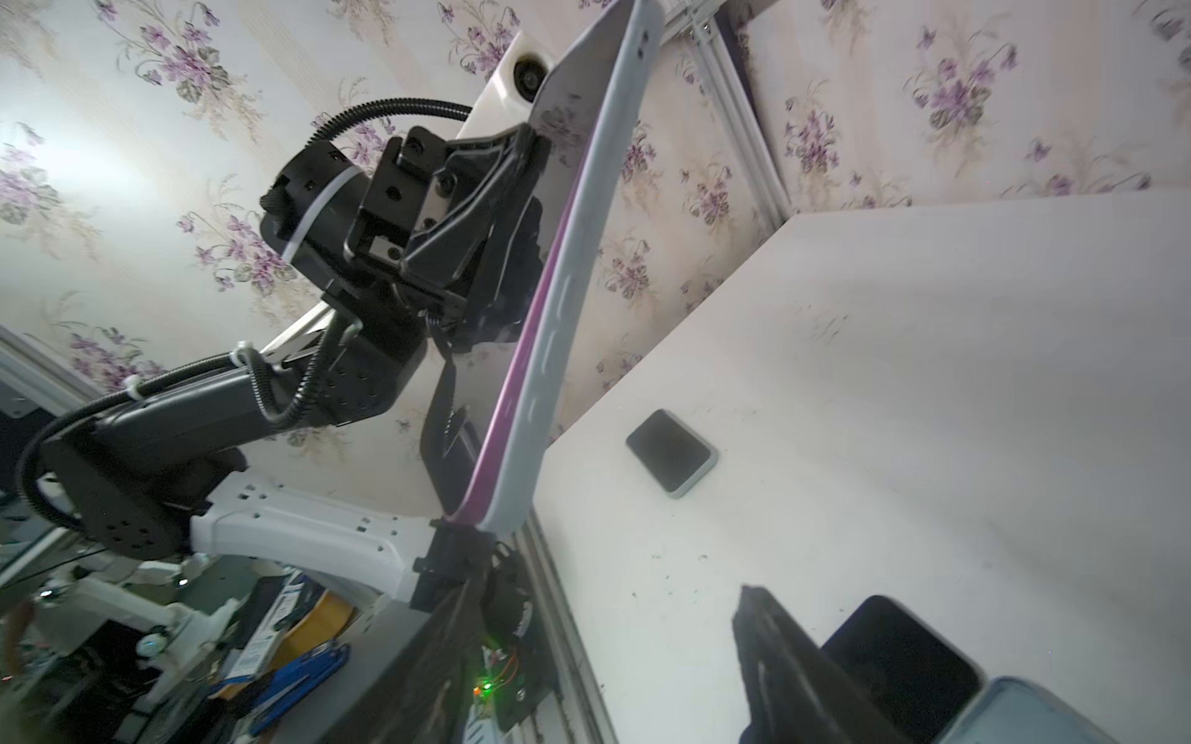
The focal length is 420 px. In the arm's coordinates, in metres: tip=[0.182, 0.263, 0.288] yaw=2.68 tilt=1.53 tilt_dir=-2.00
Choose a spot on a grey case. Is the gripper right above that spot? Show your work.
Grey case: pixel (560, 290)
Spot straight below the gripper: below the image
Error right in the image ≈ 0.022 m
Error up in the image ≈ 0.044 m
Image right, in the arm's axes = (cos(yaw), sin(yaw)) = (cos(2.68), sin(2.68)) = (-0.895, 0.445)
Image up, in the arm's axes = (-sin(yaw), cos(yaw)) = (-0.445, -0.895)
Move = error right · image right + error up · image up = 0.022 · (-0.895, 0.445) + 0.044 · (-0.445, -0.895) = (-0.039, -0.030) m
New position = tip + move = (0.182, 0.263) + (-0.039, -0.030) = (0.143, 0.233) m
Length of the move = √((-0.039)² + (-0.030)²) = 0.049 m
Lined up (within 0.02 m)? 0.049 ≥ 0.02, so no
